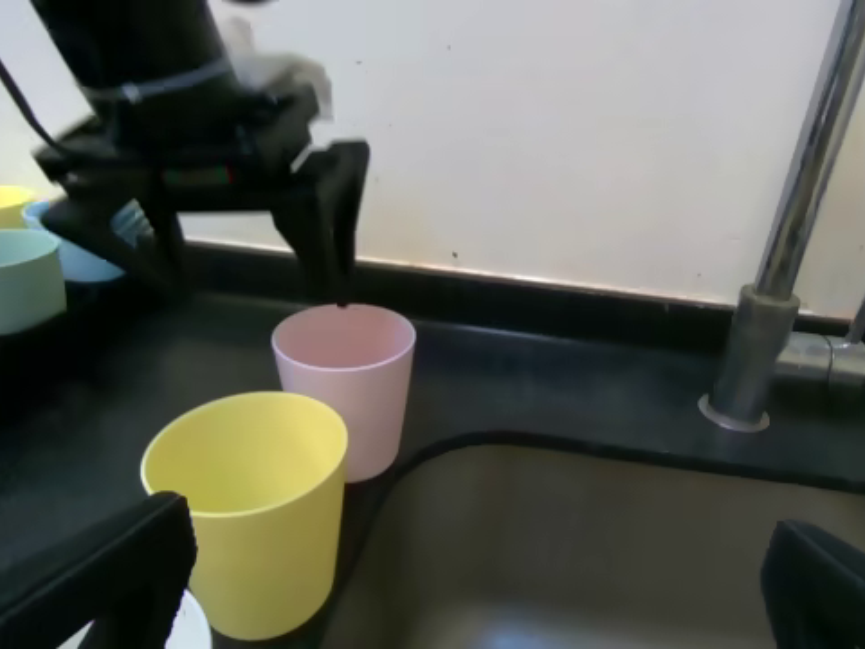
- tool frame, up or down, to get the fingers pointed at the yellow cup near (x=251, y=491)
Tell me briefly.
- Shift down.
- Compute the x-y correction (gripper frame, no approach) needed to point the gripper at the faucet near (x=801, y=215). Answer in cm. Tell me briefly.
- You'd move 18.6 centimeters right and 3.1 centimeters down.
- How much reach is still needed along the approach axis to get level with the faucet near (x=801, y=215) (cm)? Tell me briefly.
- 26.9 centimeters forward.
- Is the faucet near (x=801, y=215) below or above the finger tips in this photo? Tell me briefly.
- The faucet near (x=801, y=215) appears above the finger tips in the photo.
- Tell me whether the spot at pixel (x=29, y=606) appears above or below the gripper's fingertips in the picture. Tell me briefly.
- In the picture, the spot at pixel (x=29, y=606) is below the gripper's fingertips.
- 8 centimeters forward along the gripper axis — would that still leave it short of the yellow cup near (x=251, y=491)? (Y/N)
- Y
